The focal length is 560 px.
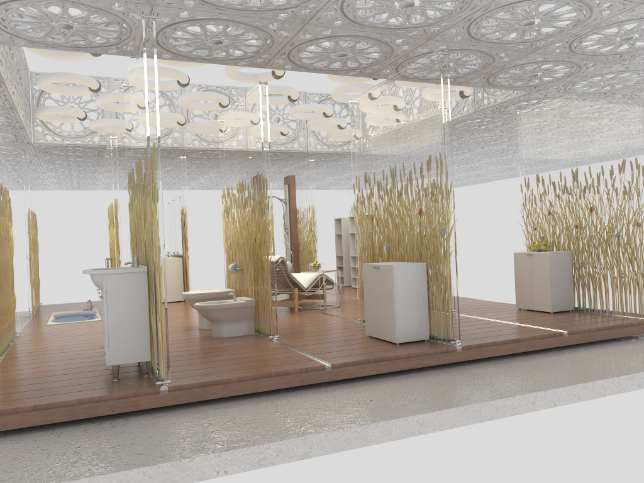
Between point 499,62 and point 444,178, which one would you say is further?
point 499,62

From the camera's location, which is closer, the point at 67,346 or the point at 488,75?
the point at 67,346

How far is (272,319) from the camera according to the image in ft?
18.6

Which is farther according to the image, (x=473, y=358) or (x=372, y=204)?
(x=372, y=204)

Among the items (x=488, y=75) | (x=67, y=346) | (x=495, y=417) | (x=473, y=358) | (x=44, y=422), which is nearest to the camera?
(x=44, y=422)

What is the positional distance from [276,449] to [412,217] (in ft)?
9.39

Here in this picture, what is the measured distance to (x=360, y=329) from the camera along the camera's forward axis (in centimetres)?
602

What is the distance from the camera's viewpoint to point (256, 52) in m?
5.31

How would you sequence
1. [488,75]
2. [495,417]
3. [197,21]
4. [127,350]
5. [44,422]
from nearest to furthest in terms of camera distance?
[44,422]
[495,417]
[127,350]
[197,21]
[488,75]

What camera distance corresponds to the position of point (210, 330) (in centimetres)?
644

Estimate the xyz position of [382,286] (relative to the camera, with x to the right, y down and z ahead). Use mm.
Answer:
(564, 423, 5242)

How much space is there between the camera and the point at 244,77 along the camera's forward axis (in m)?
6.89

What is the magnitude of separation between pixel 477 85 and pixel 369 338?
11.4ft

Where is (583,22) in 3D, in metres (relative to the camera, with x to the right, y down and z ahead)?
(2.30, -1.93, 4.90)

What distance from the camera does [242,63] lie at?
566cm

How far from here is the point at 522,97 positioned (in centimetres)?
751

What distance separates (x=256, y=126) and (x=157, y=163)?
1952mm

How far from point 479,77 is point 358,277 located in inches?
107

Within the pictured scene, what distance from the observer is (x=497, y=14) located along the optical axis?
4637mm

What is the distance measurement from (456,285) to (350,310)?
3023mm

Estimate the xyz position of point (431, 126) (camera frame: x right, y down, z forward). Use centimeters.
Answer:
(99, -104, 505)

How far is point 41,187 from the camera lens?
49.4 ft

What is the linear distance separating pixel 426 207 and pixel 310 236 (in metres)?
6.05
